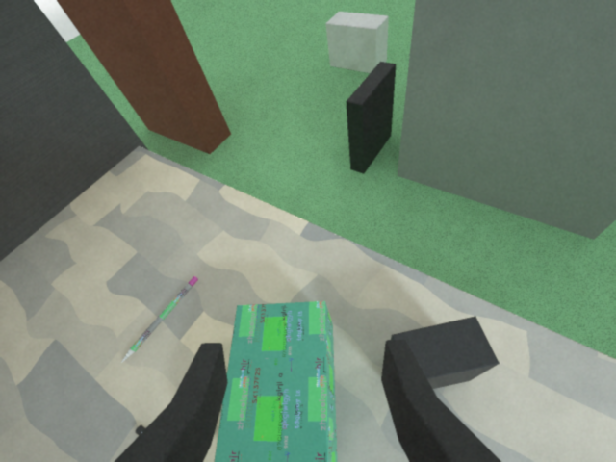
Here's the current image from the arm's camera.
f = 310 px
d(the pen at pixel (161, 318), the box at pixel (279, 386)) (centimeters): 22
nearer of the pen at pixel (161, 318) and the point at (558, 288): pen at pixel (161, 318)
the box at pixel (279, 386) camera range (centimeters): 27
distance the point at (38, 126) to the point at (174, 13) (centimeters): 131
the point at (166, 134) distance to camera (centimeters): 211
